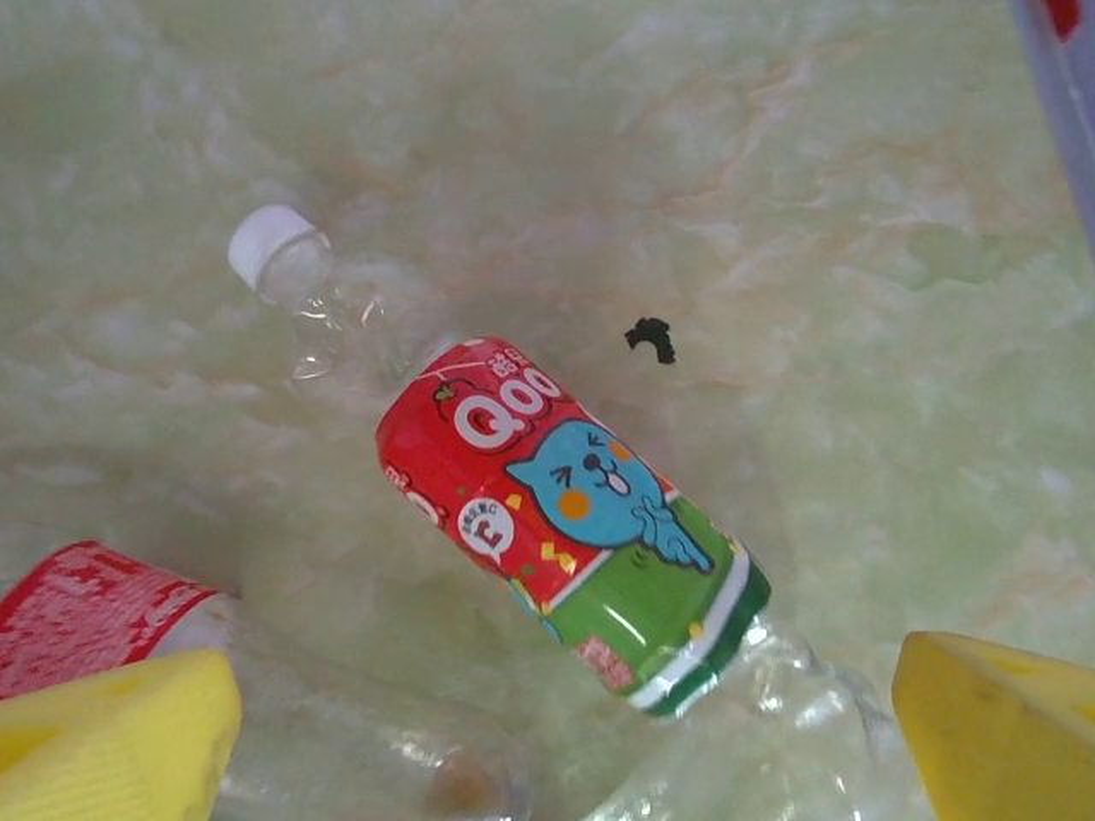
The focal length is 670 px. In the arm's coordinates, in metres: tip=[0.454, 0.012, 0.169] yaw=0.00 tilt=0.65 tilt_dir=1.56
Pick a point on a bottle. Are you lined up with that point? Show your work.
Bottle: at (625, 572)
Spot straight below the gripper: (560, 613)
Gap right in the picture ≈ 0.018 m
Gap up in the picture ≈ 0.012 m
Picture right, in the arm's axes = (cos(yaw), sin(yaw)) = (cos(0.00), sin(0.00)) = (1.000, 0.000)
Picture up, in the arm's axes = (-sin(yaw), cos(yaw)) = (0.000, 1.000)
Move = gap right × picture right + gap up × picture up = 0.018 × (1.000, 0.000) + 0.012 × (0.000, 1.000) = (0.018, 0.012) m
Target = tip + move = (0.454, 0.012) + (0.018, 0.012) = (0.472, 0.024) m
Length of the move = √(0.018² + 0.012²) = 0.022 m
Lined up (within 0.02 m)? 0.022 ≥ 0.02, so no
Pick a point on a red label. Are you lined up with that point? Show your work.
Red label: at (462, 437)
Spot straight below the gripper: (560, 613)
Gap right in the picture ≈ -0.027 m
Gap up in the picture ≈ 0.051 m
Picture right, in the arm's axes = (cos(yaw), sin(yaw)) = (cos(0.00), sin(0.00)) = (1.000, 0.000)
Picture up, in the arm's axes = (-sin(yaw), cos(yaw)) = (0.000, 1.000)
Move = gap right × picture right + gap up × picture up = -0.027 × (1.000, 0.000) + 0.051 × (0.000, 1.000) = (-0.027, 0.051) m
Target = tip + move = (0.454, 0.012) + (-0.027, 0.051) = (0.427, 0.063) m
Length of the move = √((-0.027)² + 0.051²) = 0.058 m
Lined up (within 0.02 m)? 0.058 ≥ 0.02, so no
